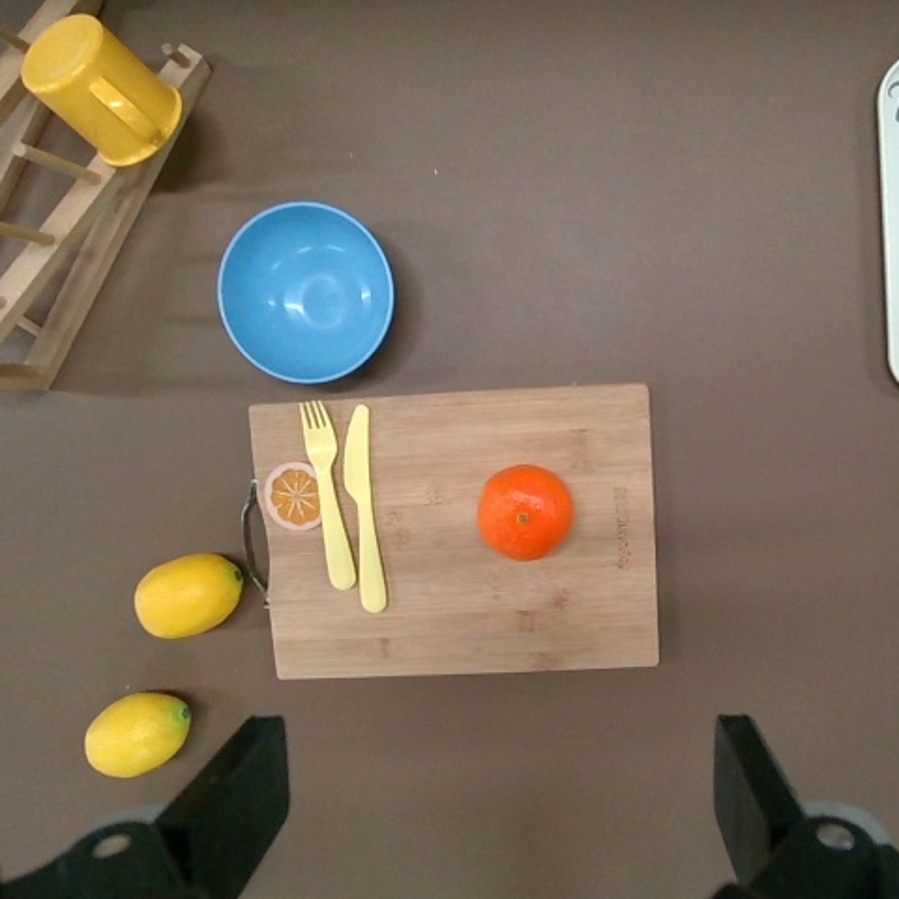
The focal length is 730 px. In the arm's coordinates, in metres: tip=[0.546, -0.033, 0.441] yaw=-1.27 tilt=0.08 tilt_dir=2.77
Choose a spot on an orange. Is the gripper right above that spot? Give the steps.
Orange: at (525, 510)
Going straight down, the gripper lands at: (562, 455)
Offset right in the image ≈ -0.027 m
Offset up in the image ≈ -0.032 m
Image right, in the arm's axes = (cos(yaw), sin(yaw)) = (cos(-1.27), sin(-1.27)) = (0.296, -0.955)
Image up, in the arm's axes = (-sin(yaw), cos(yaw)) = (0.955, 0.296)
Move = offset right * image right + offset up * image up = -0.027 * (0.296, -0.955) + (-0.032) * (0.955, 0.296) = (-0.039, 0.016) m
Goal = tip + move = (0.546, -0.033) + (-0.039, 0.016) = (0.507, -0.017) m
Distance to move = sqrt((-0.039)^2 + 0.016^2) = 0.042 m
Lined up (within 0.02 m)? 0.042 >= 0.02, so no
